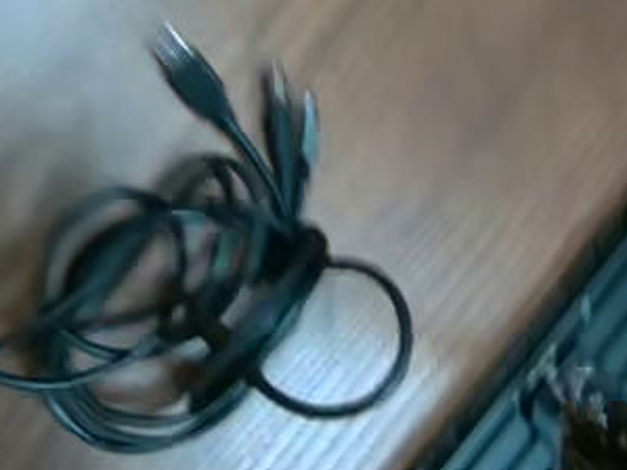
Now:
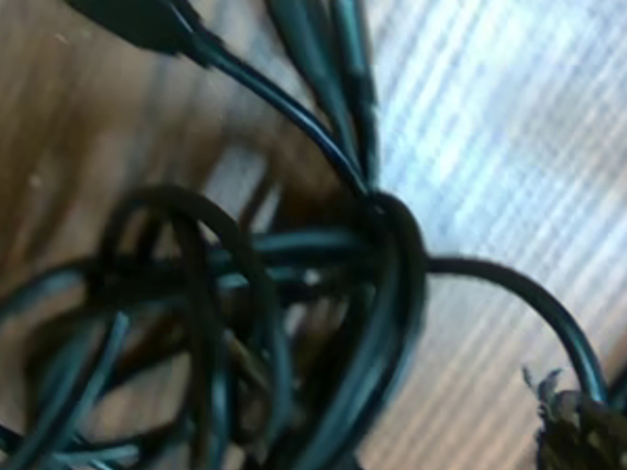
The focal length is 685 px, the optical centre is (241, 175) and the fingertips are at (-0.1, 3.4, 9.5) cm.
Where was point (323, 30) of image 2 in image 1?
[291, 132]
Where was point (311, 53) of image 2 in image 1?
[280, 140]
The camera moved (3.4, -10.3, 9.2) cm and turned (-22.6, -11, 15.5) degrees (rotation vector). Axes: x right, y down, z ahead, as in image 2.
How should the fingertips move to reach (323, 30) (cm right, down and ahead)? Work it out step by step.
In image 1: (291, 132)
Lens distortion: small
Corrected for the turn = (291, 132) rotated by (22.6, 11, -15.5) degrees = (385, -200)
Shift in y = -200 - 30 = -230 px
Pixels from centre = -200 - 175 = -375 px
Depth = (focal length × move down - pixels from centre × move ahead) / shift = (685 × (-10.3) - (-375) × 9.2) / (-230) = (-7055.5 - (-3450)) / (-230) = -3605.5 / (-230) = 15.7 cm
Right of the camera = (x - centre x) × depth / focal length = (323 - 241) × 15.7 / 685 = 1.9 cm
Down from the camera = (y - centre y) × depth / focal length = (30 - 175) × 15.7 / 685 = -3.3 cm
From the fingertips = (right, down, depth) - fingertips = (1.9, -3.3, 15.7) - (-0.1, 3.4, 9.5) = (2.0, -6.7, 6.2) cm
Between the fingers? no
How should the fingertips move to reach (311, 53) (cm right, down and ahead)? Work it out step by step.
In image 1: (280, 140)
Lens distortion: small
Corrected for the turn = (280, 140) rotated by (22.6, 11, -15.5) degrees = (374, -186)
Shift in y = -186 - 53 = -239 px
Pixels from centre = -186 - 175 = -361 px
Depth = (focal length × move down - pixels from centre × move ahead) / shift = (685 × (-10.3) - (-361) × 9.2) / (-239) = (-7055.5 - (-3321.2)) / (-239) = -3734.3 / (-239) = 15.6 cm
Right of the camera = (x - centre x) × depth / focal length = (311 - 241) × 15.6 / 685 = 1.6 cm
Down from the camera = (y - centre y) × depth / focal length = (53 - 175) × 15.6 / 685 = -2.8 cm
From the fingertips = (right, down, depth) - fingertips = (1.6, -2.8, 15.6) - (-0.1, 3.4, 9.5) = (1.7, -6.2, 6.1) cm
Between the fingers? no
